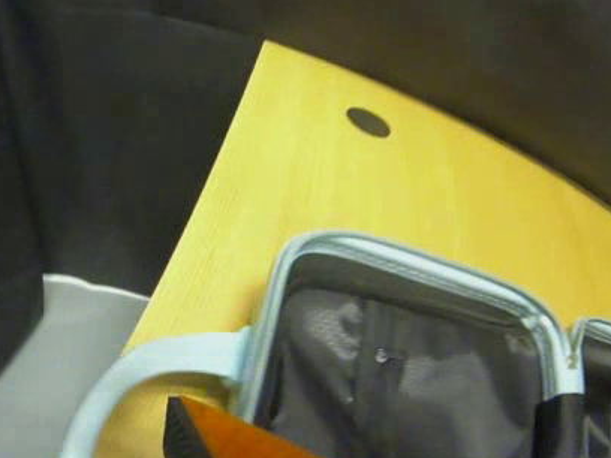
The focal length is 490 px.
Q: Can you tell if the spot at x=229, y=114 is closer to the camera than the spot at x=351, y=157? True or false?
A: false
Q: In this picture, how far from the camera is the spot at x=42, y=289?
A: approximately 87.3 centimetres
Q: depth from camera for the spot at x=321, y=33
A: approximately 55.6 centimetres
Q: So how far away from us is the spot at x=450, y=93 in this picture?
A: approximately 61.2 centimetres
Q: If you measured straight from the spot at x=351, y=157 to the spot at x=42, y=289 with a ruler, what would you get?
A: approximately 74.0 centimetres
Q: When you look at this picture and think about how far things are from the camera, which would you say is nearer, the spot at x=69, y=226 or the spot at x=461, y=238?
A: the spot at x=461, y=238
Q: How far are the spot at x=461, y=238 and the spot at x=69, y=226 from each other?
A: approximately 69.8 centimetres
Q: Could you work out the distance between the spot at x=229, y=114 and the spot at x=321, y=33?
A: approximately 17.8 centimetres
